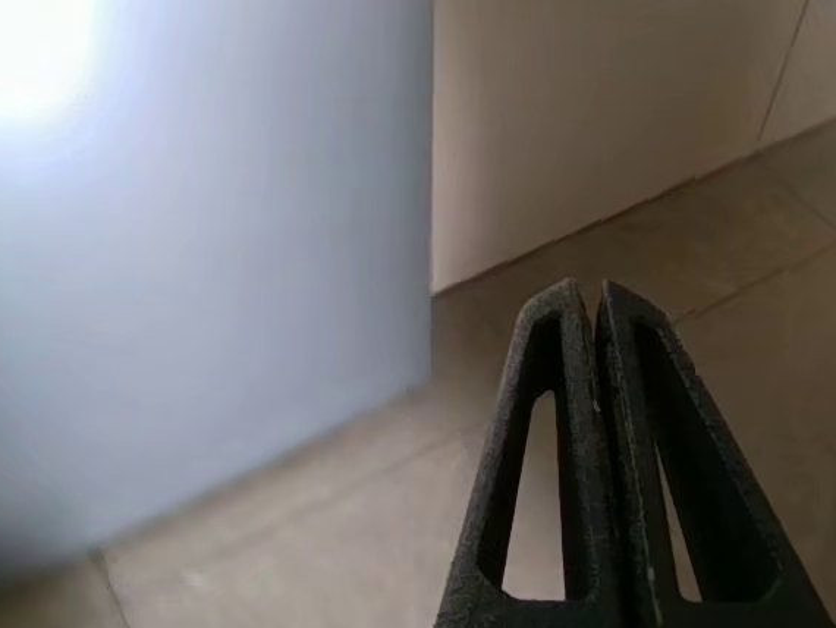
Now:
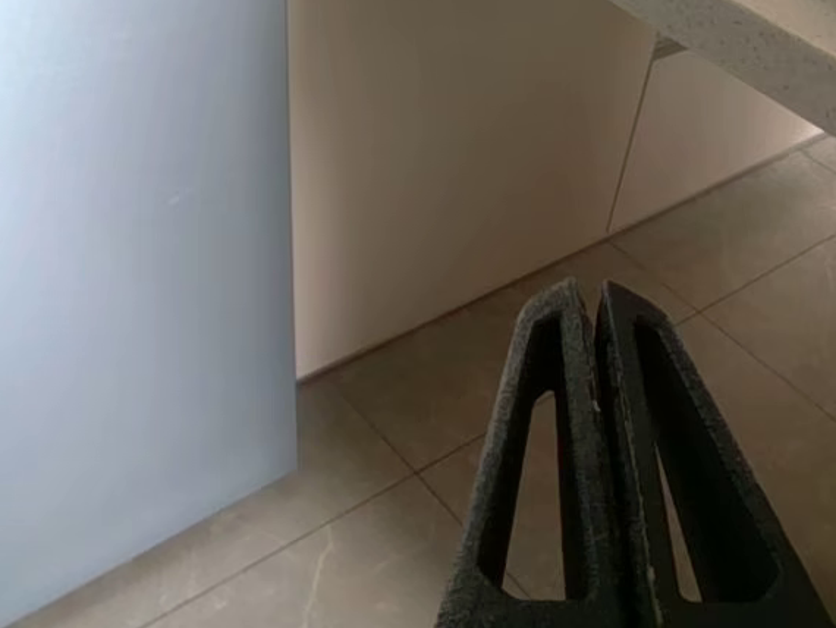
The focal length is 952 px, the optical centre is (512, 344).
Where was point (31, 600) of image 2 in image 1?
[182, 492]
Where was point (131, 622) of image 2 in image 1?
[270, 518]
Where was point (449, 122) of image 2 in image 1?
[595, 40]
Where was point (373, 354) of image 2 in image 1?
[507, 267]
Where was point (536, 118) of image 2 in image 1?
[687, 33]
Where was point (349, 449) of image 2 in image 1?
[479, 363]
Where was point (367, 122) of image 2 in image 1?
[511, 42]
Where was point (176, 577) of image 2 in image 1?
[312, 478]
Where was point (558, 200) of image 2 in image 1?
[705, 118]
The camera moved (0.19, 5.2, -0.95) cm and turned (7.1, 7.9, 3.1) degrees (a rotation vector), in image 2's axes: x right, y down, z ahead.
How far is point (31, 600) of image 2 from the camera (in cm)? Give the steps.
Match in image 1: (182, 492)
Lens distortion: small
Without the rotation = (182, 492) rotated by (-7.1, -7.9, -3.1) degrees = (27, 652)
Disparity in y = 652 - 600 = 52 px
Pixels from centre = 652 - 344 = 308 px
Depth = (focal length · move down - pixels from centre · move ahead) / disparity = (952 · 5.2 - 308 · (-0.95)) / 52 = (4950.4 - (-292.6)) / 52 = 5243 / 52 = 100.8 cm
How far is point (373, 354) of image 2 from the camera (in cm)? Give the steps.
Match in image 1: (507, 267)
Lens distortion: small
Without the rotation = (507, 267) rotated by (-7.1, -7.9, -3.1) degrees = (374, 389)
Disparity in y = 389 - 354 = 35 px
Pixels from centre = 389 - 344 = 45 px
Depth = (focal length · move down - pixels from centre · move ahead) / disparity = (952 · 5.2 - 45 · (-0.95)) / 35 = (4950.4 - (-42.75)) / 35 = 4993.15 / 35 = 142.7 cm
